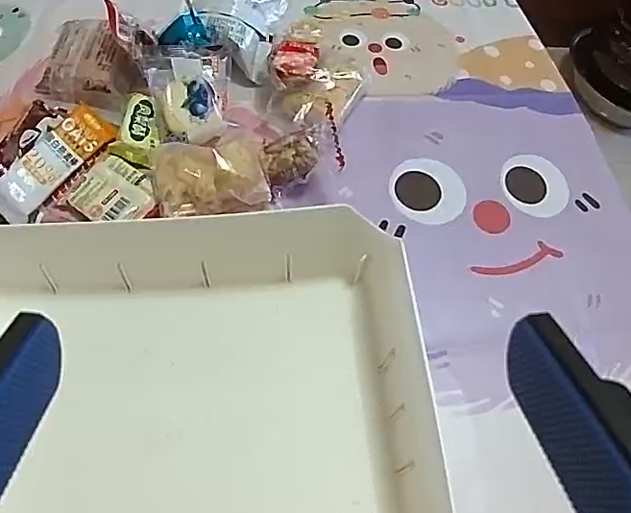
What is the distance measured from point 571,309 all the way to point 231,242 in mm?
270

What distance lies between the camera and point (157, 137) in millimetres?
481

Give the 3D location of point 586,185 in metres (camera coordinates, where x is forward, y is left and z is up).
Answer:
(0.498, -0.250, 0.057)

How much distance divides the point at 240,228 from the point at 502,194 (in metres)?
0.240

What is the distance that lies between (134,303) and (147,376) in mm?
58

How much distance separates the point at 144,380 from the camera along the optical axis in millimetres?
394

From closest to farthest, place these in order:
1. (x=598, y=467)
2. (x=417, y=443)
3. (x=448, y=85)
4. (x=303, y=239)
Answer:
1. (x=598, y=467)
2. (x=417, y=443)
3. (x=303, y=239)
4. (x=448, y=85)

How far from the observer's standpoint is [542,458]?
14.99 inches

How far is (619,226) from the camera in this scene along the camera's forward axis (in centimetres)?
47.7

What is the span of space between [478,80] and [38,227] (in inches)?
16.99

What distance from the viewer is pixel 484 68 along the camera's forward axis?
22.26 inches

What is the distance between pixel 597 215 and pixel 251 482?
0.362 m

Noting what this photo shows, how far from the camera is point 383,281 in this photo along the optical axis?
0.403 m

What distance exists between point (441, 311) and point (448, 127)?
184 millimetres

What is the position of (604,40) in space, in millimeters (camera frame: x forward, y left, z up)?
(1366, -790, 546)

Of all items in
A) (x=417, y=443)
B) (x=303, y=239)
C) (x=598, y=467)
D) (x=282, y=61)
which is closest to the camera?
(x=598, y=467)

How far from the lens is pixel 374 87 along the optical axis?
543mm

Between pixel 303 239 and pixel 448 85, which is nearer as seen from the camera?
pixel 303 239

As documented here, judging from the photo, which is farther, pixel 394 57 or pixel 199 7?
pixel 394 57

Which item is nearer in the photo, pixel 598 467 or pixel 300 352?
pixel 598 467

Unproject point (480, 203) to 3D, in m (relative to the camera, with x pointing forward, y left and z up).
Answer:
(0.485, -0.140, 0.042)

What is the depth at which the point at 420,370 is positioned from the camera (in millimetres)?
330

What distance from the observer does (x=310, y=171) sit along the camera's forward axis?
489 mm
